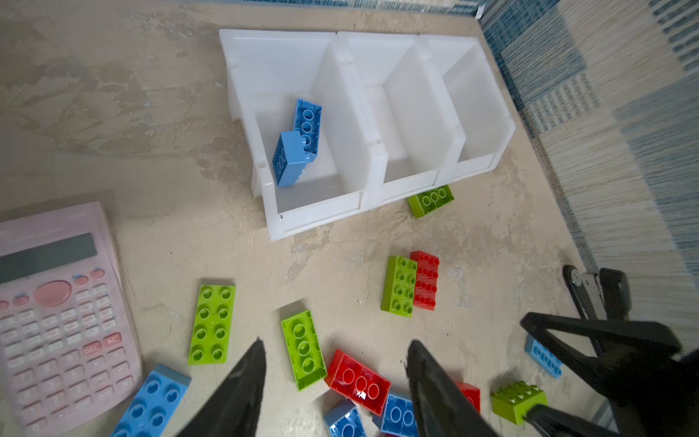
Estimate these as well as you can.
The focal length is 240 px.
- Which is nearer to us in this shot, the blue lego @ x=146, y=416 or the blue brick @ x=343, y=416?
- Going with the blue lego.
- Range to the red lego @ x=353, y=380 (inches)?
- I'd say 9.9 inches.
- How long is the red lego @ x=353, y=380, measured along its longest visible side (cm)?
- That's around 7.1 centimetres.
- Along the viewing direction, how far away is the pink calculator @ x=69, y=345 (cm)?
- Maybe 18.8 centimetres.
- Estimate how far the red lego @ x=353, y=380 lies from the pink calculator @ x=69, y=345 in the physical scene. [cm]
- Roughly 24.1 centimetres in a straight line.
